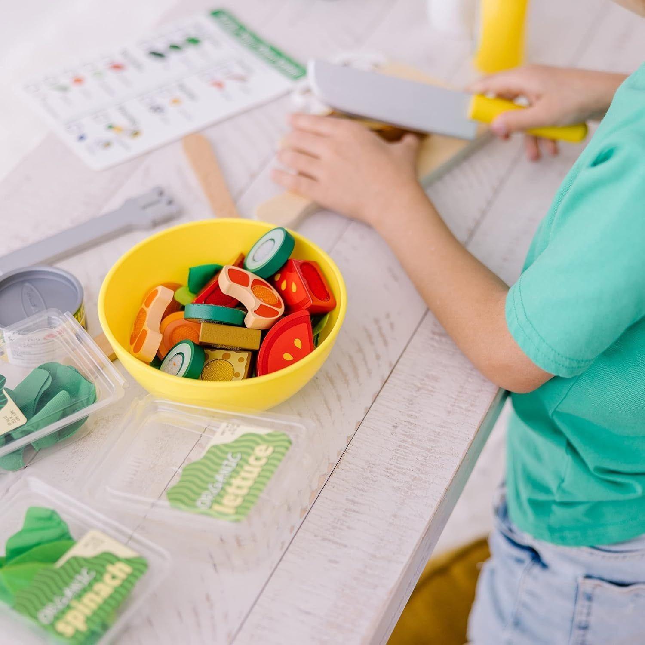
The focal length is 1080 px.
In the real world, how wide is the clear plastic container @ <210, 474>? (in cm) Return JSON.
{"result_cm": 8.4}
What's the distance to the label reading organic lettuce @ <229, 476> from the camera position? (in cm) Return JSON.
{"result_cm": 60.2}
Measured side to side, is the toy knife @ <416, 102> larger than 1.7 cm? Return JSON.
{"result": true}
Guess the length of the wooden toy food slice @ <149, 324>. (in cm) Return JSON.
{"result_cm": 4.9}
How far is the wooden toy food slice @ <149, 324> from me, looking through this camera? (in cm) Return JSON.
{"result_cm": 67.2}
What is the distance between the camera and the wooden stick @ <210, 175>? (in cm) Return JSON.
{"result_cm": 83.6}
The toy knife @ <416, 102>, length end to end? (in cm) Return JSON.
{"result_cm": 22.0}
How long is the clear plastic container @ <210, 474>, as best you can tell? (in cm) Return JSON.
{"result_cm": 12.6}
